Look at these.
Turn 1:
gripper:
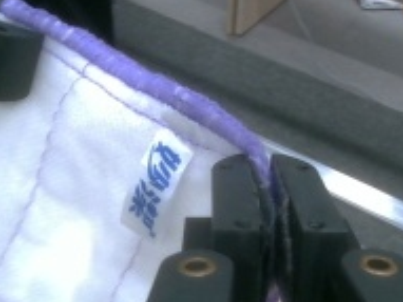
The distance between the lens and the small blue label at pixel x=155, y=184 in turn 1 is 11.5 cm.
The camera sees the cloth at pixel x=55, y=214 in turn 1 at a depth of 14.4 cm.
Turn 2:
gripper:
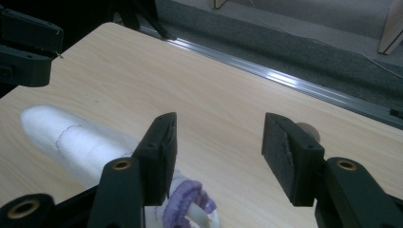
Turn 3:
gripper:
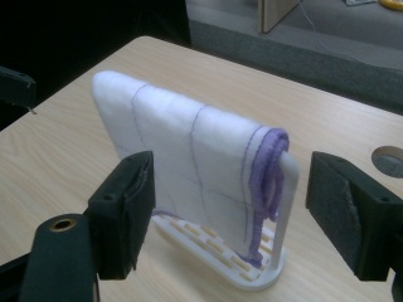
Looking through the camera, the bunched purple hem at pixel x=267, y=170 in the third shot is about 13.5 cm away.
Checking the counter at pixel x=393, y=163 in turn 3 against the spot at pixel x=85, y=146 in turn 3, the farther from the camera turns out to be the spot at pixel x=85, y=146 in turn 3.
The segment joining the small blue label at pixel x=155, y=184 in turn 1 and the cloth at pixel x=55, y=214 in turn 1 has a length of 4.6 cm.
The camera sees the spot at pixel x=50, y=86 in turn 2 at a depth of 43.0 cm.
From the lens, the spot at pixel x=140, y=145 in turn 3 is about 18.9 cm away.
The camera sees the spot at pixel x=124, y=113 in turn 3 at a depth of 17.5 cm.
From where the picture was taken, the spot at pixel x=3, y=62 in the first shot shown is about 13.4 cm away.
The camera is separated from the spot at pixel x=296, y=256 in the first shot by 7.6 cm.
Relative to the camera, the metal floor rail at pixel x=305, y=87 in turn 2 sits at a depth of 115.4 cm.
